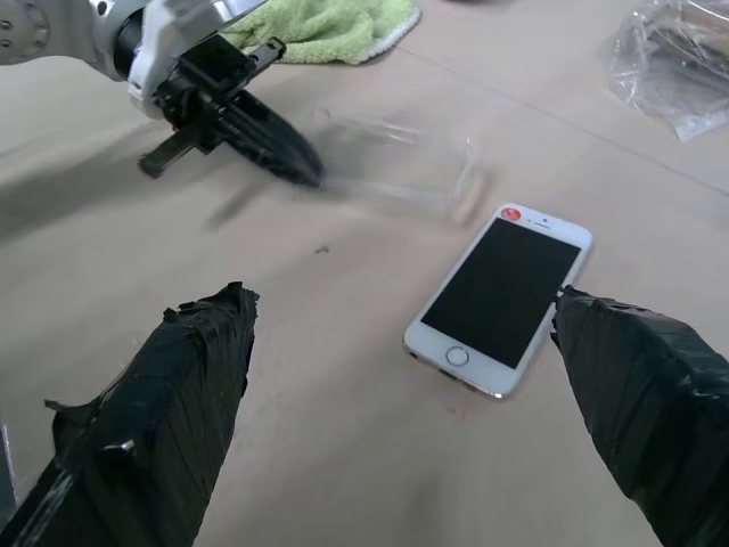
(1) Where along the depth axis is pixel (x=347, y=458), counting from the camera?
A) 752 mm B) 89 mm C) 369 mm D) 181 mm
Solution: D
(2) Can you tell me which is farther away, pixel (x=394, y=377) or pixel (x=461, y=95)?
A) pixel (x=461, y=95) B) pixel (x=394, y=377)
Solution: A
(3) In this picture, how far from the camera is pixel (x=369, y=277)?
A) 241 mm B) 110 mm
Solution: A
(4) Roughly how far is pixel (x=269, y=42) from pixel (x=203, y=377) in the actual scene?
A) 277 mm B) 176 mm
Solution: A
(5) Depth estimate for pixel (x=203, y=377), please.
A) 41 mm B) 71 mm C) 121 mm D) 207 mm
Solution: B
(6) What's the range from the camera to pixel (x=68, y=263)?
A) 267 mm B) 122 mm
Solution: A
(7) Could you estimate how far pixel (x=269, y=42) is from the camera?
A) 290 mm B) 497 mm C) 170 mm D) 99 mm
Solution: A
